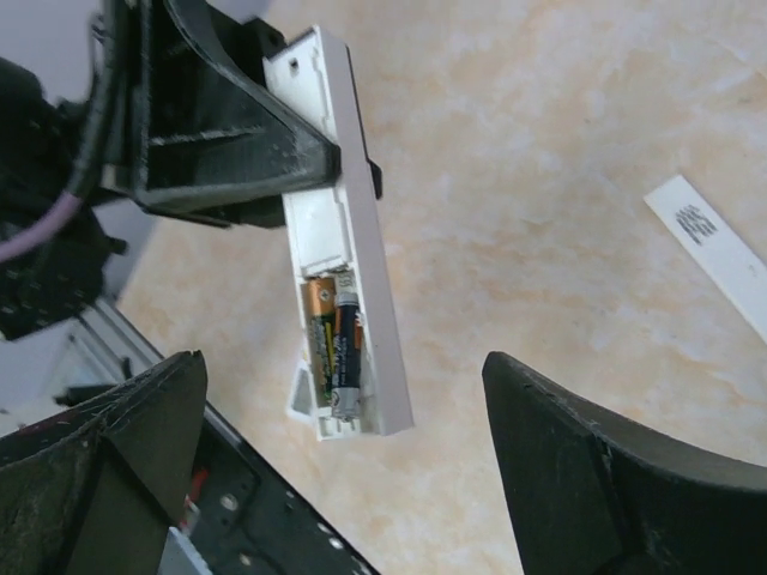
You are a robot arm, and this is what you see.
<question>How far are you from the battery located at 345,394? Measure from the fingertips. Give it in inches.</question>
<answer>1.0 inches away.</answer>
